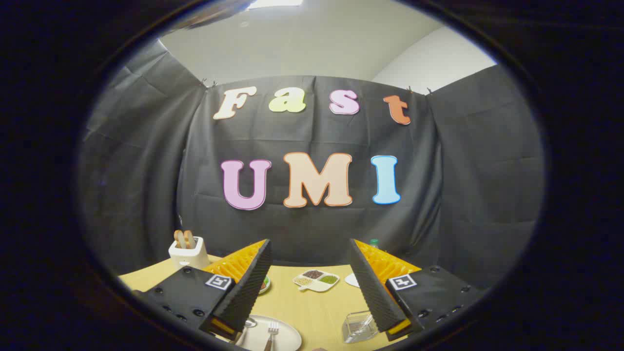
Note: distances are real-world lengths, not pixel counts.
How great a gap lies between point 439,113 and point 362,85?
0.60 meters

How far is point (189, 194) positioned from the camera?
0.76 meters

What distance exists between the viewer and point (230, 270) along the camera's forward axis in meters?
0.08

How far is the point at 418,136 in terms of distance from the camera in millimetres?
831

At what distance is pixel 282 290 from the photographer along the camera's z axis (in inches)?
18.36

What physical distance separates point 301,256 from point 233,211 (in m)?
0.46

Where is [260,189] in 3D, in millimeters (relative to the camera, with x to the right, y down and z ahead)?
(-288, 48, 801)

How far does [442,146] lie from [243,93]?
1390mm

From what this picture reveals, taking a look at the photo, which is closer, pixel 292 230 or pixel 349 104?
pixel 292 230

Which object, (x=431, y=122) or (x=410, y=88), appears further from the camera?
(x=410, y=88)

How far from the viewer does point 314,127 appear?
2.791 ft

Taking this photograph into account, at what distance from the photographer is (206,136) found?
0.80m

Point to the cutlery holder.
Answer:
(360, 325)

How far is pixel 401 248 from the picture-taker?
0.74m

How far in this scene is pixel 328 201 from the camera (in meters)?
0.81

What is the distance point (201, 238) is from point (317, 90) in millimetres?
1145

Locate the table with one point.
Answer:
[312, 312]

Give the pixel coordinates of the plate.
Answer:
[287, 336]

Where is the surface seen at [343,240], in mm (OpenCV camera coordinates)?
(151, 358, 788)

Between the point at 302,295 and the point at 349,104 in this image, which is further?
the point at 349,104
